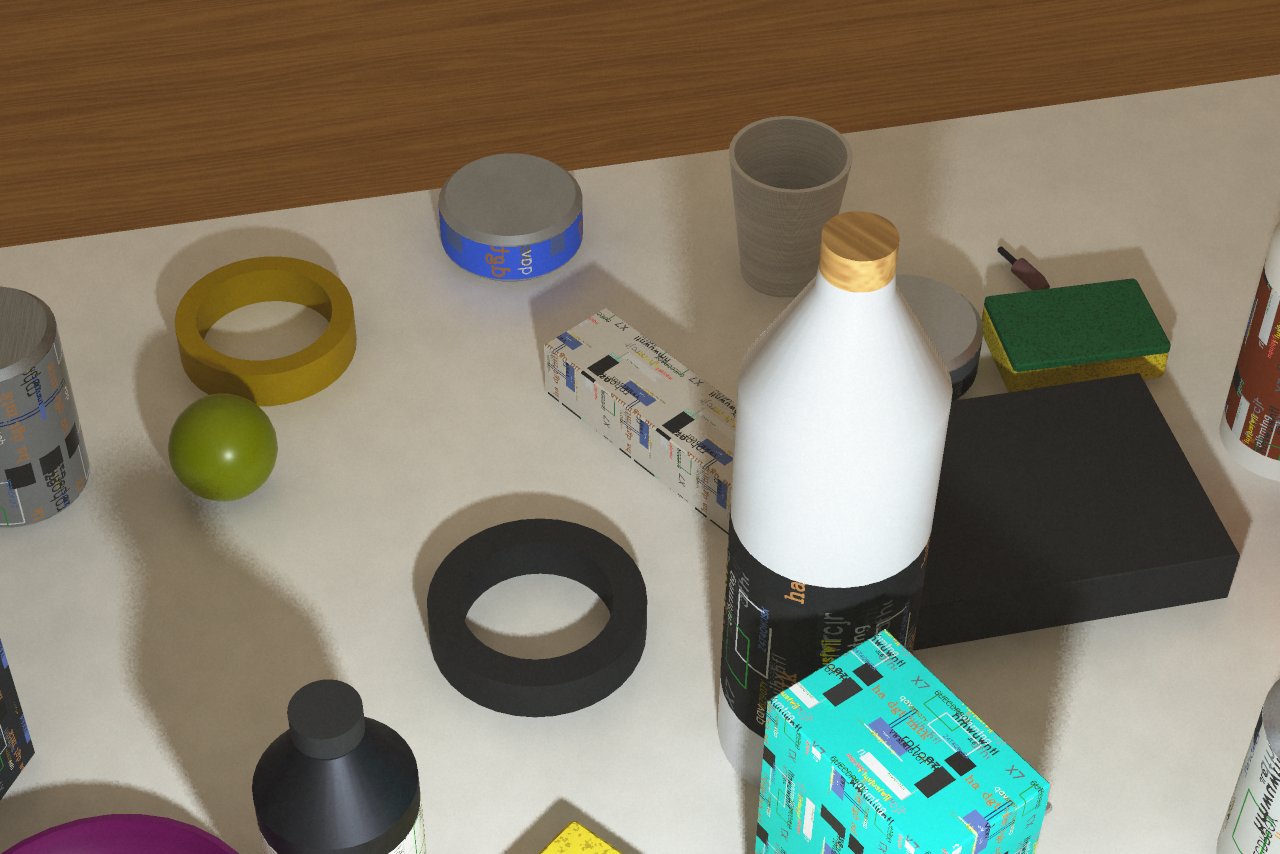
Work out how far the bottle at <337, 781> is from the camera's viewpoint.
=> About 886 mm
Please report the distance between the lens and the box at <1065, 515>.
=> About 1127 mm
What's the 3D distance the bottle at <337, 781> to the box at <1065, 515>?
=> About 427 mm
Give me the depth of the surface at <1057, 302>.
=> About 1255 mm
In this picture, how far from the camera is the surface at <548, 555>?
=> About 1130 mm
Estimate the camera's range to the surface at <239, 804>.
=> About 1037 mm
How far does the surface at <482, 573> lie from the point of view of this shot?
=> About 1120 mm
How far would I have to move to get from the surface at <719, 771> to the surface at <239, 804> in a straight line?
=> About 227 mm
